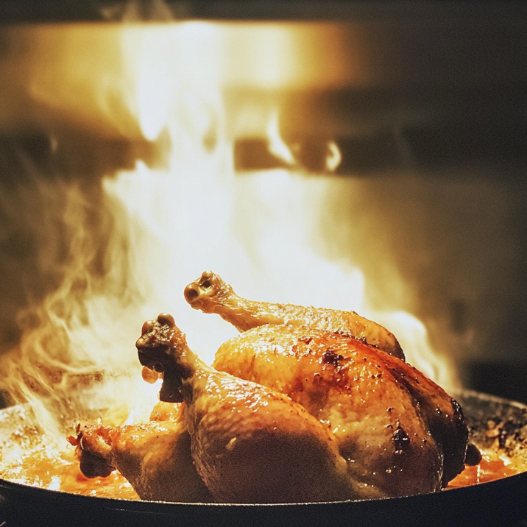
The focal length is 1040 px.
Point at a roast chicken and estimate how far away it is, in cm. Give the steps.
Pixel: (283, 414)
Opposite edges: (82, 428), (461, 416)
Apparent size = sqrt((461 - 82)**2 + (428 - 416)**2) = 379 px
Actual size ~ 20.8 cm
Depth = focal length * actual size / apparent size = 1040 * 20.8 / 379 = 57.1 cm
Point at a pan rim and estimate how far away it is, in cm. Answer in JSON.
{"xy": [270, 508], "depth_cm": 49.7}
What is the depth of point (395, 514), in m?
0.511
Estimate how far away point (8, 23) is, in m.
0.797
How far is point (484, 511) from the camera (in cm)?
53.2
